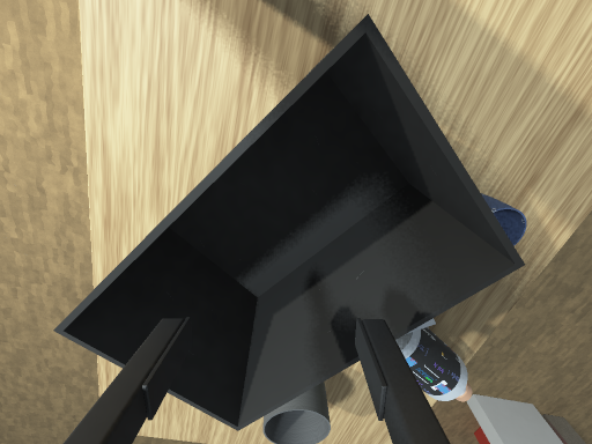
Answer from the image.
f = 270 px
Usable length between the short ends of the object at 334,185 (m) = 0.232 metres
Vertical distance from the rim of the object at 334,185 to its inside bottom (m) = 0.152 metres
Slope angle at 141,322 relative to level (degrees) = 90 deg
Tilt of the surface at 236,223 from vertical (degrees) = 90 deg
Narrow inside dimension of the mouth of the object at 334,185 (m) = 0.147 metres
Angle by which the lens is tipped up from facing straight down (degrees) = 26 deg
